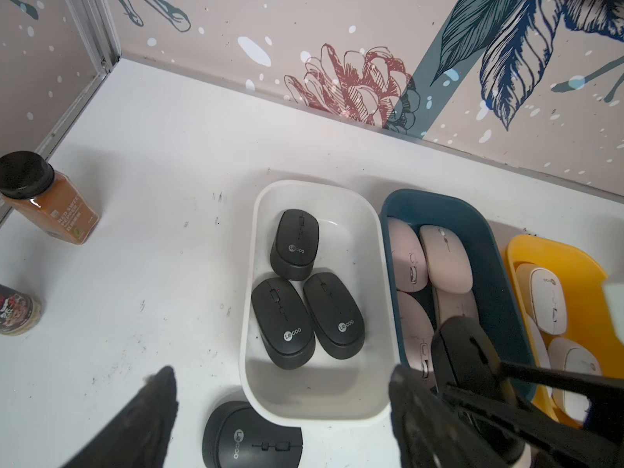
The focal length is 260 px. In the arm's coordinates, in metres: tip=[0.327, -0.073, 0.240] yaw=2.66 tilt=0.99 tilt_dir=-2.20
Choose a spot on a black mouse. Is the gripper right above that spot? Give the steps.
Black mouse: pixel (284, 320)
Spot straight below the gripper: (243, 380)
Error right in the image ~ 0.046 m
Error up in the image ~ 0.055 m
Image right, in the arm's axes = (cos(yaw), sin(yaw)) = (cos(2.66), sin(2.66)) = (-0.886, 0.463)
Image up, in the arm's axes = (-sin(yaw), cos(yaw)) = (-0.463, -0.886)
Move = error right * image right + error up * image up = 0.046 * (-0.886, 0.463) + 0.055 * (-0.463, -0.886) = (-0.066, -0.027) m
New position = tip + move = (0.327, -0.073) + (-0.066, -0.027) = (0.261, -0.100) m
Distance to move = sqrt((-0.066)**2 + (-0.027)**2) = 0.071 m
Lined up (within 0.02 m)? 0.071 >= 0.02, so no
